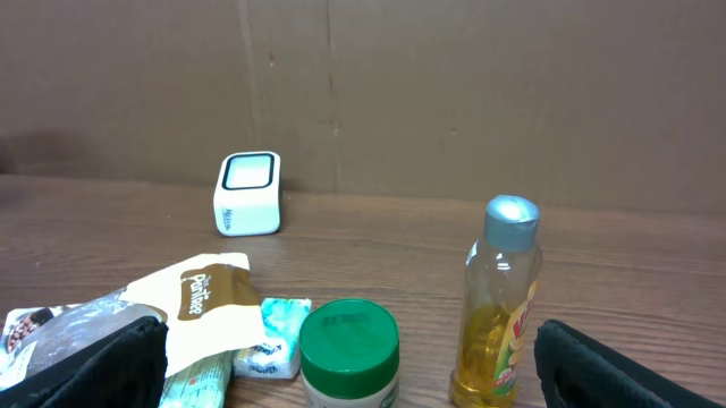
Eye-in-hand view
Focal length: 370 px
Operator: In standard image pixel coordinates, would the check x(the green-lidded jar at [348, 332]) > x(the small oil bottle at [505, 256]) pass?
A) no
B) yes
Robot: A
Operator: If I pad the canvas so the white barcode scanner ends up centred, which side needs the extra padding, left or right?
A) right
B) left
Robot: B
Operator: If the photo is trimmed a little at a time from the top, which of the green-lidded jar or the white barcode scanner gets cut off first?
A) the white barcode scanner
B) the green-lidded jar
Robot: A
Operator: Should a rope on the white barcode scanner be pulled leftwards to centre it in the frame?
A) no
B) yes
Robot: A
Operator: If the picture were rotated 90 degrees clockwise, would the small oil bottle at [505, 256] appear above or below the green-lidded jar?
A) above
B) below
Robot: B
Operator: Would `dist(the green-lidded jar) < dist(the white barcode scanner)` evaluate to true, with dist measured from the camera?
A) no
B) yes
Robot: B
